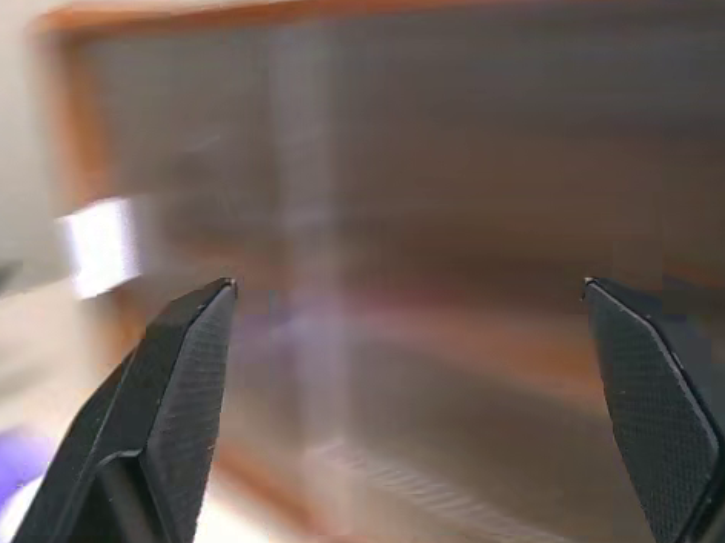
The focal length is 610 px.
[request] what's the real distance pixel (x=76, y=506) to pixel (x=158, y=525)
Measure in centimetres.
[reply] 1.5 cm.
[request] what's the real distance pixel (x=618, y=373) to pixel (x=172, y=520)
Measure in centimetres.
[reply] 7.0 cm.
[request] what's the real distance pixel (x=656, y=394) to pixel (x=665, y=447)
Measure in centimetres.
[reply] 0.7 cm.
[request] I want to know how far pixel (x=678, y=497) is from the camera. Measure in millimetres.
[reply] 78 mm.
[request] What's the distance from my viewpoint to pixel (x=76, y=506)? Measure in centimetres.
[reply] 6.4 cm.
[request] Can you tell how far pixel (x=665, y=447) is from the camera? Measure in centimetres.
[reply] 8.1 cm.
